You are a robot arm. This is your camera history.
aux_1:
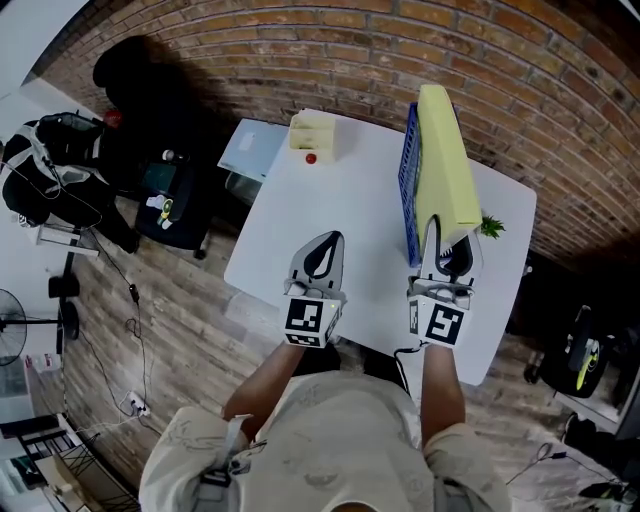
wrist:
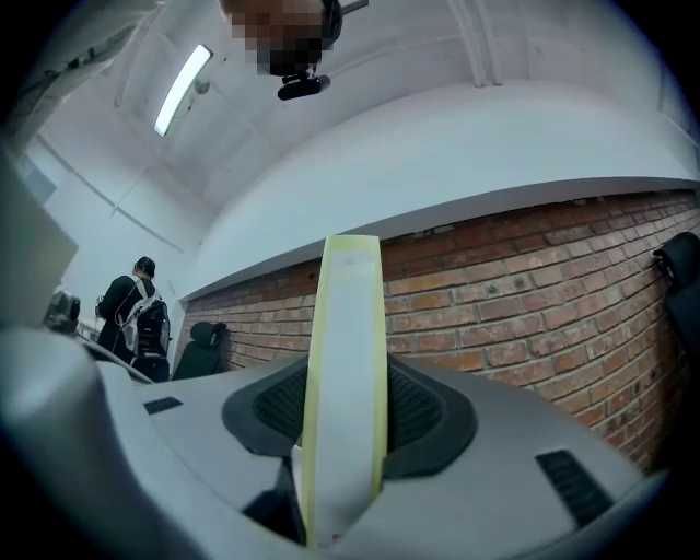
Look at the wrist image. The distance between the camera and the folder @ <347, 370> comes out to 7.9 centimeters.
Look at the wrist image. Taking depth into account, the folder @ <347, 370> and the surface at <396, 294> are 44.3 centimeters apart.
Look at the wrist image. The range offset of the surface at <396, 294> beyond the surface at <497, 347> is 19.1 centimeters.
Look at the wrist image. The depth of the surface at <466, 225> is 47.6 centimeters.
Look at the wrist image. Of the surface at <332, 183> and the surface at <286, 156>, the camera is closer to the surface at <332, 183>.
